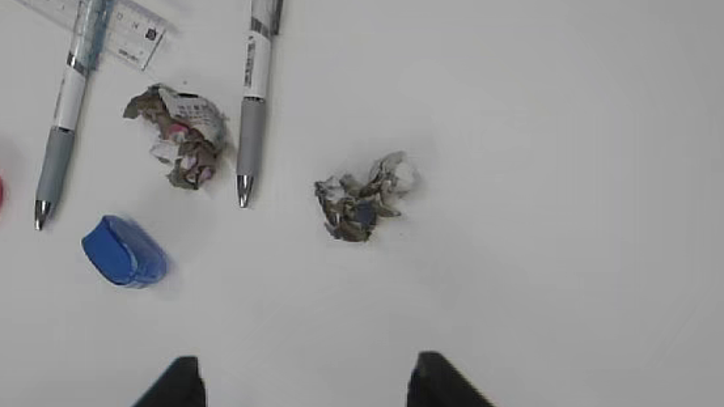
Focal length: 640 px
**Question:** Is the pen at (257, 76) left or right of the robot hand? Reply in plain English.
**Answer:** Confirmed: left.

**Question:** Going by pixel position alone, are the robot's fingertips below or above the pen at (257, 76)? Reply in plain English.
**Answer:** In the 2D image, the robot's fingertips are below the pen at (257, 76).

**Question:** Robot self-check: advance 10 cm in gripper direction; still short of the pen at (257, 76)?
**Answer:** yes

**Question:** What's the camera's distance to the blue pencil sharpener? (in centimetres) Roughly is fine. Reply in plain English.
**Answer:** The blue pencil sharpener sits about 31 cm away.

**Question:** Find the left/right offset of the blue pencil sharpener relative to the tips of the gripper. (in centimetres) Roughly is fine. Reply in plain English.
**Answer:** Close to 8 cm left.

